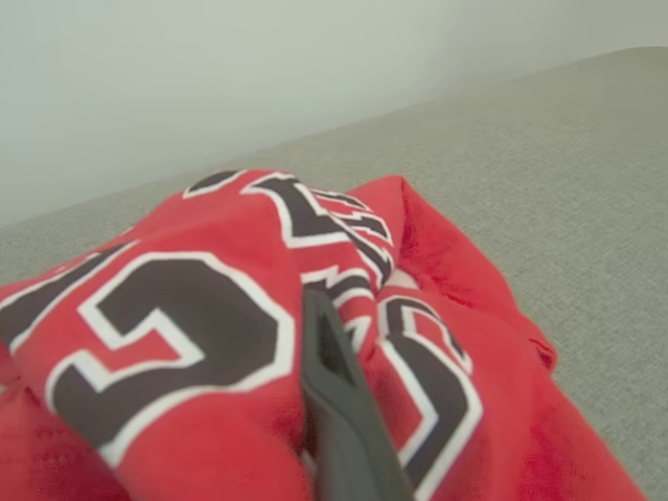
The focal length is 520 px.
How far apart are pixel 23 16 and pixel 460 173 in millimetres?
407

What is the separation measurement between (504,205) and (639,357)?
0.13 m

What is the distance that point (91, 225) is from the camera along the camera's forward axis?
33.9 cm

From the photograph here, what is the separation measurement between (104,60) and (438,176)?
36.5 cm

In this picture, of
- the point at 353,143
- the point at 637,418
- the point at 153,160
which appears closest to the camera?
the point at 637,418

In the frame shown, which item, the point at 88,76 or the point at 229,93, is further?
the point at 229,93

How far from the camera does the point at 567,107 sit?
0.49 m

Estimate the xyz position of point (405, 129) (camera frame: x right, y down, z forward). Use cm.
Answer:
(5.5, -9.6, 44.8)

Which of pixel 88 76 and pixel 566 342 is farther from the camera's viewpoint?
pixel 88 76

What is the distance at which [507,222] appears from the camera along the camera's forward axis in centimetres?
34.1

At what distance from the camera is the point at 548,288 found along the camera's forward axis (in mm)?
293

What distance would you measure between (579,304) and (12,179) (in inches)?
20.92

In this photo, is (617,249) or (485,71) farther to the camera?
(485,71)

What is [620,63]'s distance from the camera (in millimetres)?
585

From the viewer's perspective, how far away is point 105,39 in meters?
0.52

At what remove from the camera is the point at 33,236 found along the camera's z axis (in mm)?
327

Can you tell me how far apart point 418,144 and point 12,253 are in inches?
11.82

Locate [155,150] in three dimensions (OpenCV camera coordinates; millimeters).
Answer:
(-209, -117, 608)

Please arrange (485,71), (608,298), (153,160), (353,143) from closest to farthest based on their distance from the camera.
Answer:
(608,298)
(353,143)
(153,160)
(485,71)

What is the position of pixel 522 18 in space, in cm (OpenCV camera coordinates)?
(26.2, -32.4, 82.5)

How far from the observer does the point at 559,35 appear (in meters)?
0.90

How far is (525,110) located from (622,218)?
0.16 meters

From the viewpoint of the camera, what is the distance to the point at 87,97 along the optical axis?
21.04 inches
